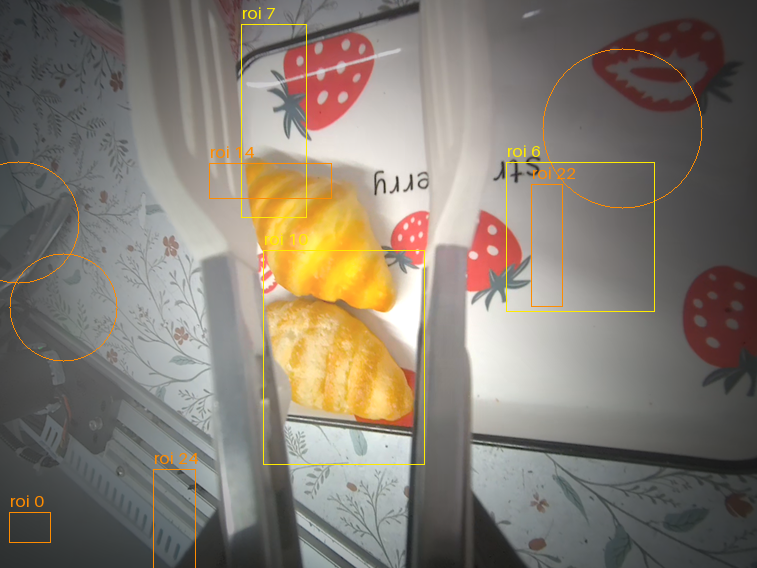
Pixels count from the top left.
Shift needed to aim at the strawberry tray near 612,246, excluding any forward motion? Move 15.6 cm to the right and 1.2 cm up to align with the strawberry tray near 612,246.
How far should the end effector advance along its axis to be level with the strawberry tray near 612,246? Close to 12.7 cm.
